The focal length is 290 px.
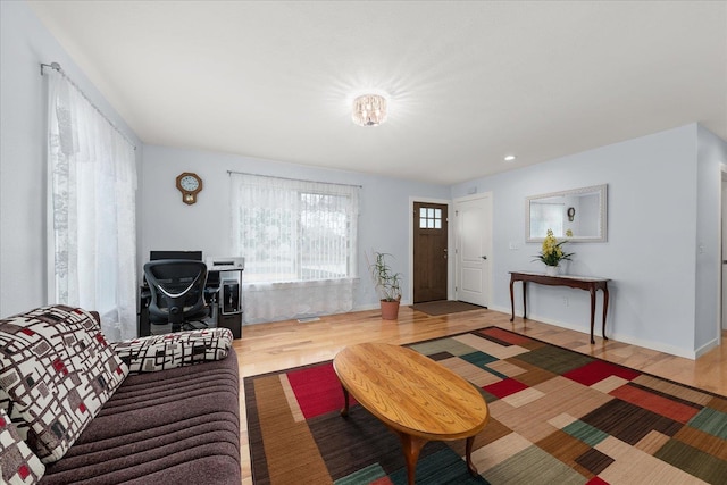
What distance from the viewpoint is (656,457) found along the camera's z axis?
1.53 m

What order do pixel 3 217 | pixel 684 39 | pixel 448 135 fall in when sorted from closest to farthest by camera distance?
pixel 3 217 < pixel 684 39 < pixel 448 135

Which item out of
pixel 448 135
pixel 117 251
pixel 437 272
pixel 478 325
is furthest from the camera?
pixel 437 272

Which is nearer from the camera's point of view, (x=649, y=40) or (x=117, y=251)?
(x=649, y=40)

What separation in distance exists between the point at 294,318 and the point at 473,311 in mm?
2851

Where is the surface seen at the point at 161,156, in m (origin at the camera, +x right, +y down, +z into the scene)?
(-2.50, -1.07, 3.55)

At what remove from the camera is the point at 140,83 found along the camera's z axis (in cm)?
213

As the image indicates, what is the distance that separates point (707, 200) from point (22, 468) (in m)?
4.97

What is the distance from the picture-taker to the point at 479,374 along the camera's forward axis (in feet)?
8.05

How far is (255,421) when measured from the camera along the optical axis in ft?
6.02

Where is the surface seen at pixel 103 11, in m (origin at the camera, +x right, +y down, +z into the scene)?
(-1.34, -1.19, 1.48)

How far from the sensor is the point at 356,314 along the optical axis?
4.59m

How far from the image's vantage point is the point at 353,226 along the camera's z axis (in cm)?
467

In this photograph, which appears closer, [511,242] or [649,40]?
[649,40]

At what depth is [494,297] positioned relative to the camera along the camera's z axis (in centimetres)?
482

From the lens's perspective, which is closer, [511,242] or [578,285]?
[578,285]

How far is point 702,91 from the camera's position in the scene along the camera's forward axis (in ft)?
7.10

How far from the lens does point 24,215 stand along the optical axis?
4.67ft

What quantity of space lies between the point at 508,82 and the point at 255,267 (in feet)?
11.5

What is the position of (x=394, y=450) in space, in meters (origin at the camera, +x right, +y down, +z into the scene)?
(0.17, 1.15, 1.59)

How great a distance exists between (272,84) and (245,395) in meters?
2.33

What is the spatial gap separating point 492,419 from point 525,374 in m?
0.84

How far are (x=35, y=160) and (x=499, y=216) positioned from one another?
512 centimetres
